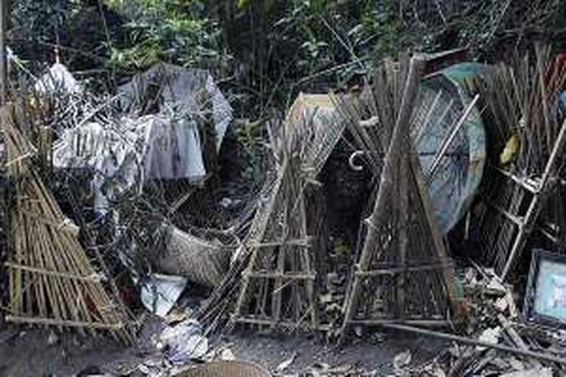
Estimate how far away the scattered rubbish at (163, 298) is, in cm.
449.6
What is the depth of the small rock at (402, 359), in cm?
363.9
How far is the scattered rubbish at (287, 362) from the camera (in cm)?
381.6
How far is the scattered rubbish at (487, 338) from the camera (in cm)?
360.9
